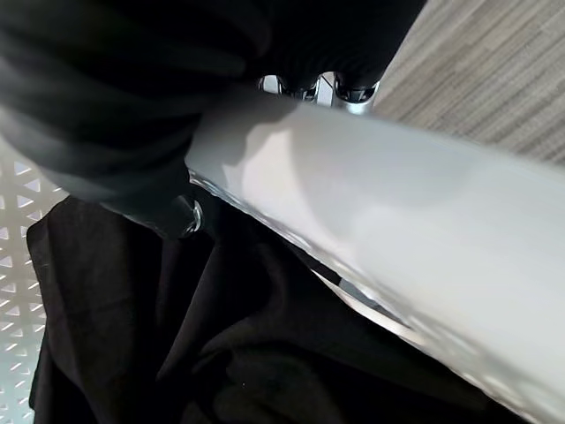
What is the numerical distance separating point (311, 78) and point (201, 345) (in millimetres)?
104

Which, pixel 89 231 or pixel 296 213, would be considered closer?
pixel 296 213

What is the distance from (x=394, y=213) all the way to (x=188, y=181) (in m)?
0.058

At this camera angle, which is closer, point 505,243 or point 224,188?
point 505,243

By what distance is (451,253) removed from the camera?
57mm

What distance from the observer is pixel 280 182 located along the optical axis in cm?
7.5

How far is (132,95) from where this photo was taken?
53 millimetres

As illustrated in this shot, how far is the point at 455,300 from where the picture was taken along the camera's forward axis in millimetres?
57

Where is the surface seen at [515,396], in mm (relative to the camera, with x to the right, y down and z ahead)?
(62, 43, 70)

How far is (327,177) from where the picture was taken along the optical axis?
7.0cm

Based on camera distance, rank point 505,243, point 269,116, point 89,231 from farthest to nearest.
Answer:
1. point 89,231
2. point 269,116
3. point 505,243

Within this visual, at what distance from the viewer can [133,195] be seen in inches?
2.86

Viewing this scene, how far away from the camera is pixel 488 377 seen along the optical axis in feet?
0.236

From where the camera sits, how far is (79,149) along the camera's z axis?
56 millimetres

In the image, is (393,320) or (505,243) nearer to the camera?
(505,243)

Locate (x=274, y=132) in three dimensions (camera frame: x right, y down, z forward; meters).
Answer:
(0.001, -0.024, 0.074)

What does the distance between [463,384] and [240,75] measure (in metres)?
0.116

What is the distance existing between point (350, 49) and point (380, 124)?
0.022 meters

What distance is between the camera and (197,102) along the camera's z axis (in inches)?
2.60

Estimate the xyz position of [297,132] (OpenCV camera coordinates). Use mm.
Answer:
(7, -24, 72)

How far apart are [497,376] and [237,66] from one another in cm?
9.6

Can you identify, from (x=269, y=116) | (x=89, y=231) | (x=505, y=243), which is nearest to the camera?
(x=505, y=243)

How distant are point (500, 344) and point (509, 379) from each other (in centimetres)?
1.6
